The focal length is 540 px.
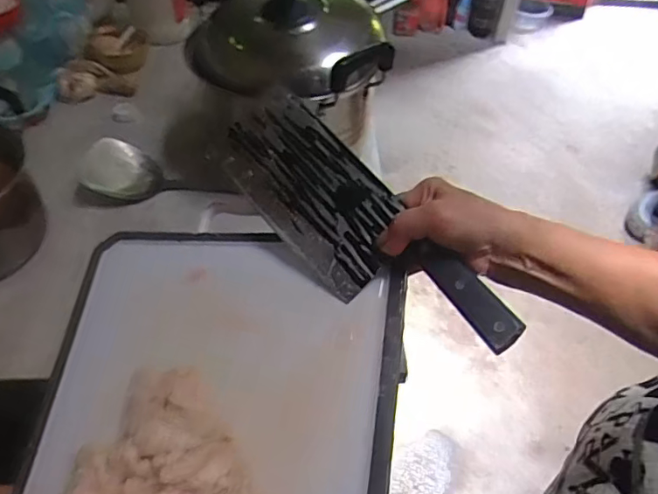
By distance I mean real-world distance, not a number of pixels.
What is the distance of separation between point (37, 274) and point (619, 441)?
624 millimetres

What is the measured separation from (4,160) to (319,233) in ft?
1.447

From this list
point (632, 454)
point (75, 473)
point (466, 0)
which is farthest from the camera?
point (466, 0)

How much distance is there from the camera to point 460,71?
2341 mm

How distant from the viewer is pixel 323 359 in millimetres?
414

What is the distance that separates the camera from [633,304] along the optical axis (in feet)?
1.224

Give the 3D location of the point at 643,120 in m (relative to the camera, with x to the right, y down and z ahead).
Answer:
(1.333, -0.534, 2.255)

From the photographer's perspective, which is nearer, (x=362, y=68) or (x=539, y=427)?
(x=362, y=68)

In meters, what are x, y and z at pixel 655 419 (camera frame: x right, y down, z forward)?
(0.144, 0.076, 0.225)

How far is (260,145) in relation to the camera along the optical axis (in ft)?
1.572

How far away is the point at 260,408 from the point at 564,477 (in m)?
0.227

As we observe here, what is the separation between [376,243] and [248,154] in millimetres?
142

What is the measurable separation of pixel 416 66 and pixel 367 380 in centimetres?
218.3

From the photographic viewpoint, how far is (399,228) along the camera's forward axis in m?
0.413

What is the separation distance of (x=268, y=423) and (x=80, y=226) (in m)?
0.399

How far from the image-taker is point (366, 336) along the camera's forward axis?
412 mm

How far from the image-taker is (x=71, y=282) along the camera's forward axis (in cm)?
65.1

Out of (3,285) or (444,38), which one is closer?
(3,285)

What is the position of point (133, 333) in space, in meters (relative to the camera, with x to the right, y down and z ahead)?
(-0.164, 0.074, 0.456)

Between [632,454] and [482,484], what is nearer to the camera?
[632,454]

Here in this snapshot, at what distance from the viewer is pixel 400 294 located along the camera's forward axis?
42.3 cm

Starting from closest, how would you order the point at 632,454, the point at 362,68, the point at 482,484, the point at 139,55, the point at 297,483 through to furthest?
the point at 632,454, the point at 297,483, the point at 362,68, the point at 139,55, the point at 482,484

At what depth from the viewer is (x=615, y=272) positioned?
1.249 feet
